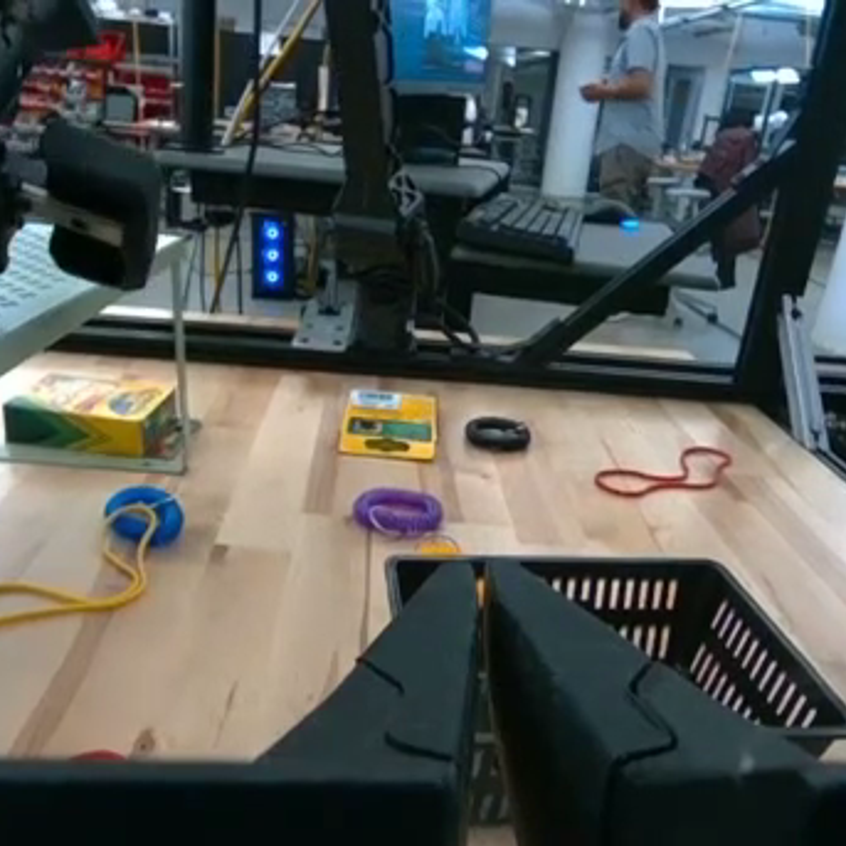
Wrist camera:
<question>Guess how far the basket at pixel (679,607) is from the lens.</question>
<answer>Roughly 0.373 metres.</answer>
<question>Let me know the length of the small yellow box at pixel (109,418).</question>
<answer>My estimate is 0.115 metres.</answer>
